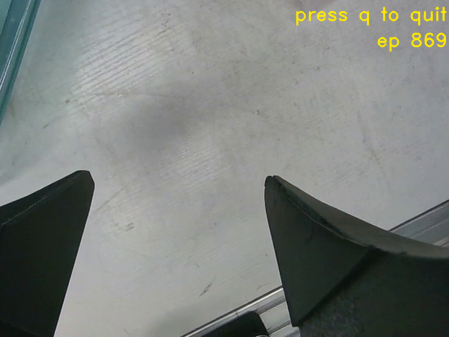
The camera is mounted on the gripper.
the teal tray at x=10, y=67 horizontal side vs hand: Left.
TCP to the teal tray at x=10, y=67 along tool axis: 81 mm.
